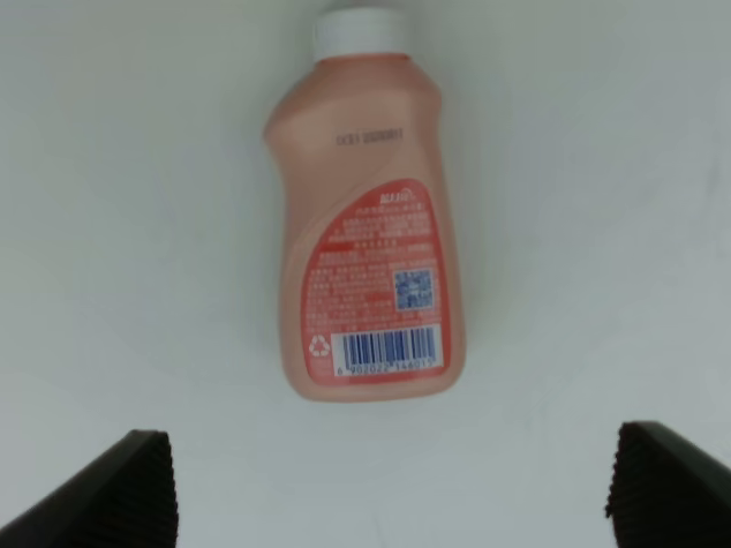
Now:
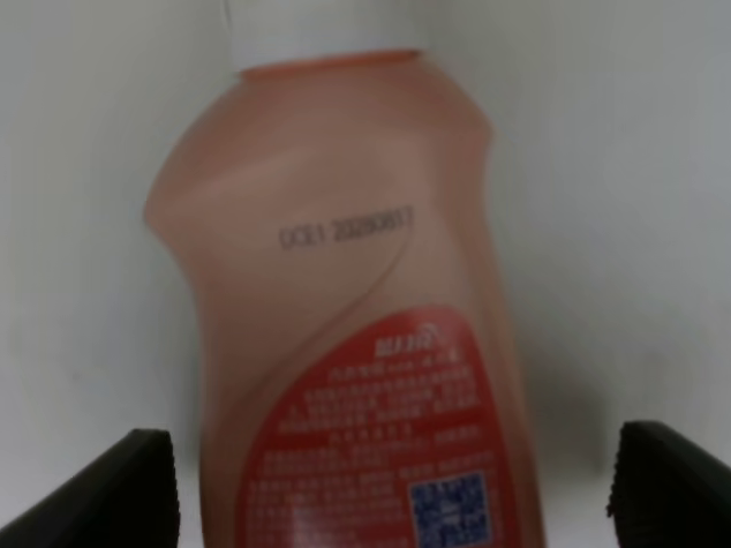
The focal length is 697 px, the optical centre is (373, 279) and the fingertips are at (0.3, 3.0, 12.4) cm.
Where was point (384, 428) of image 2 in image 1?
[382, 241]
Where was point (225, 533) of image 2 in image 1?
[295, 300]
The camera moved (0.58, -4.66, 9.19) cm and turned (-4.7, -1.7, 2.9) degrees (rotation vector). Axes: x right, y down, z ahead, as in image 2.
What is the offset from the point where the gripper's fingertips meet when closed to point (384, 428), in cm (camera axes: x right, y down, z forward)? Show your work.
Same point in image 1: (382, 241)
Lens distortion: small
Without the rotation = (382, 241) rotated by (4.7, 1.7, -2.9) degrees = (399, 182)
Disparity in y = 182 - 428 = -246 px
Pixels from centre = 182 - 279 = -97 px
Depth = (focal length × move down - pixels from centre × move ahead) / disparity = (697 × (-4.66) - (-97) × 9.19) / (-246) = (-3248.02 - (-891.43)) / (-246) = -2356.59 / (-246) = 9.6 cm
Right of the camera = (x - centre x) × depth / focal length = (384 - 373) × 9.6 / 697 = 0.2 cm
Down from the camera = (y - centre y) × depth / focal length = (428 - 279) × 9.6 / 697 = 2.1 cm
Offset = (right, down, depth) - fingertips = (0.2, 2.1, 9.6) - (0.3, 3.0, 12.4) = (-0.1, -0.9, -2.8) cm
Is that point where the fingertips would close? no
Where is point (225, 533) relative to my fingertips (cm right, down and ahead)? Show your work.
Same point in image 1: (295, 300)
Lens distortion: small
Without the rotation = (295, 300) rotated by (4.7, 1.7, -2.9) degrees = (316, 246)
Disparity in y = 246 - 533 = -287 px
Pixels from centre = 246 - 279 = -33 px
Depth = (focal length × move down - pixels from centre × move ahead) / disparity = (697 × (-4.66) - (-33) × 9.19) / (-287) = (-3248.02 - (-303.27)) / (-287) = -2944.75 / (-287) = 10.3 cm
Right of the camera = (x - centre x) × depth / focal length = (225 - 373) × 10.3 / 697 = -2.2 cm
Down from the camera = (y - centre y) × depth / focal length = (533 - 279) × 10.3 / 697 = 3.8 cm
Offset = (right, down, depth) - fingertips = (-2.2, 3.8, 10.3) - (0.3, 3.0, 12.4) = (-2.5, 0.8, -2.1) cm
Is that point where the fingertips would close? maybe
